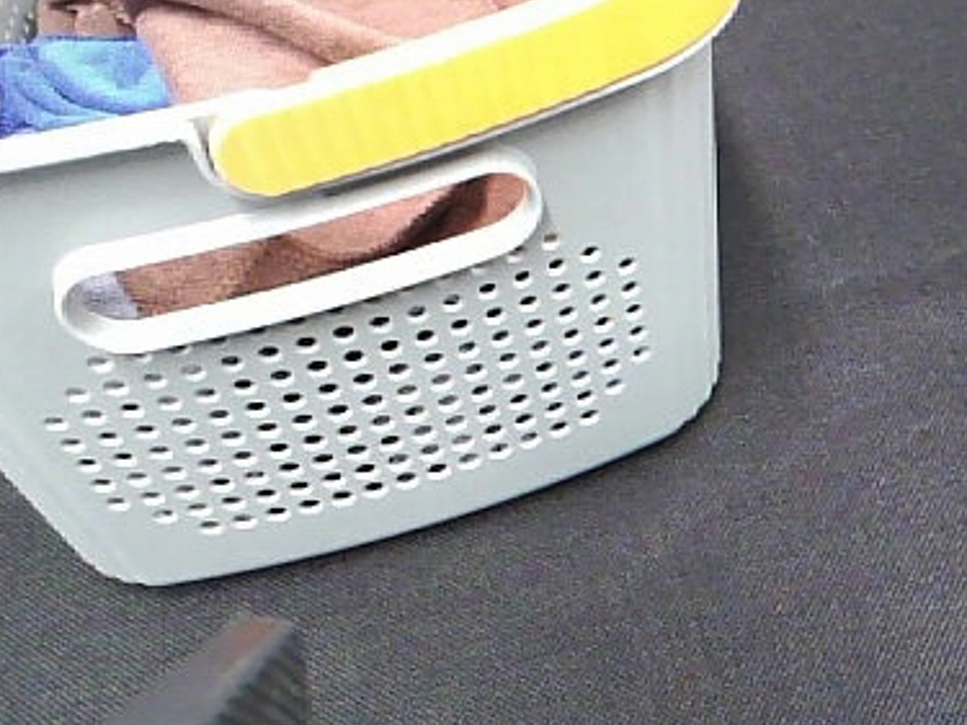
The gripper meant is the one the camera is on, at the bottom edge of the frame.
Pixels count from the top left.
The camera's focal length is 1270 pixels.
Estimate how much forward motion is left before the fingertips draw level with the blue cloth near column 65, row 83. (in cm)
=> 39.0
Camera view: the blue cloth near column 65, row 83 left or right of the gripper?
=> left
